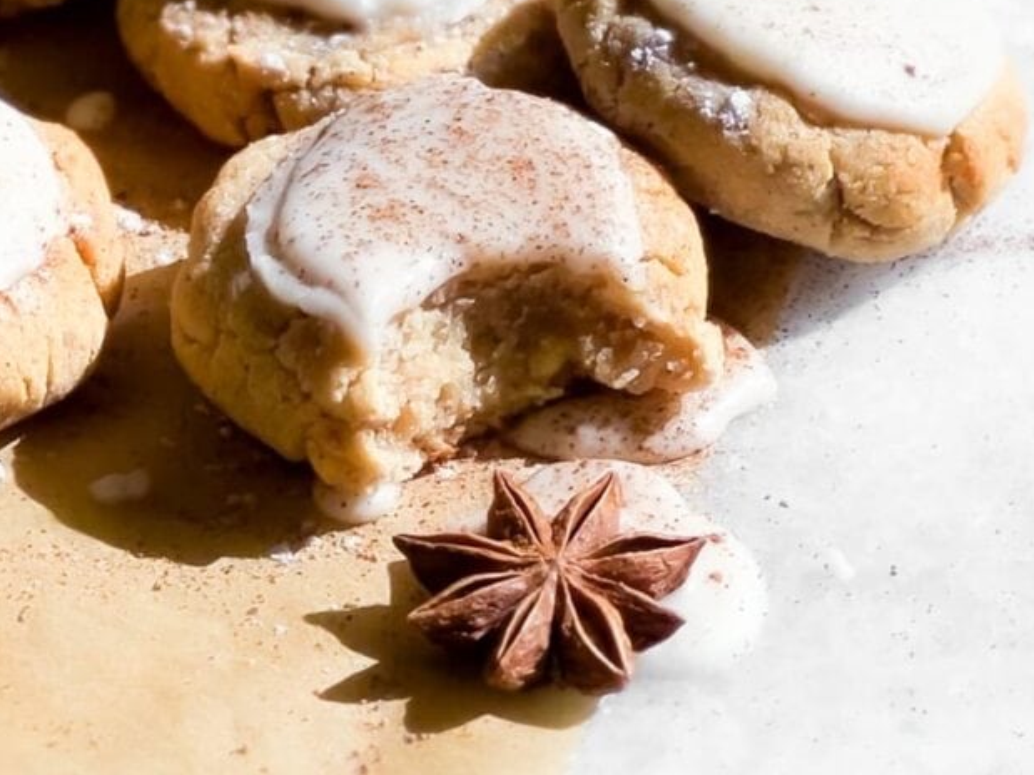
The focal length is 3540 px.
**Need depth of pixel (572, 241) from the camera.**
32.8 cm

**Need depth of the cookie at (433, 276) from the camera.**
32.5 cm

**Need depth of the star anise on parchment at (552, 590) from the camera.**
31.4 cm

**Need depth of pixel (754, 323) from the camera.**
35.2 cm

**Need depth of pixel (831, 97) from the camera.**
34.3 cm

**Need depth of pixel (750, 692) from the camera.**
31.3 cm

